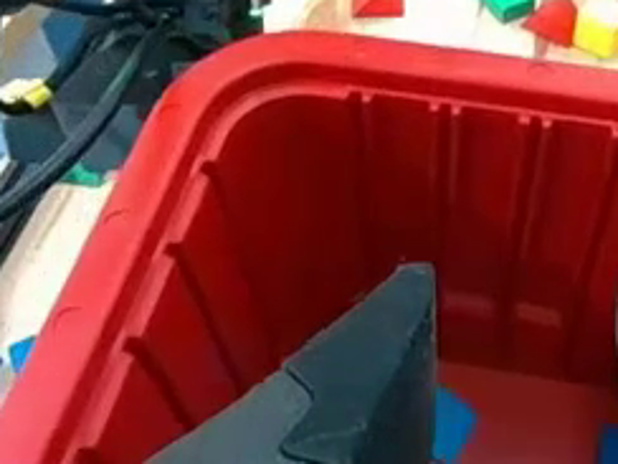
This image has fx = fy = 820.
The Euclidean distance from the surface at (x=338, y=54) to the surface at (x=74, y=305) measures 4.8 inches.
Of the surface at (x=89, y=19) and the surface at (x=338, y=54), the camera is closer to the surface at (x=338, y=54).
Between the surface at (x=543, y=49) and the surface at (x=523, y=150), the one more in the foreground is the surface at (x=523, y=150).
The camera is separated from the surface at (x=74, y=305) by 9.9 inches.
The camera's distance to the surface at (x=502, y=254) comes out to 13.3 inches.
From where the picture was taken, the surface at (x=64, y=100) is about 14.6 inches away.
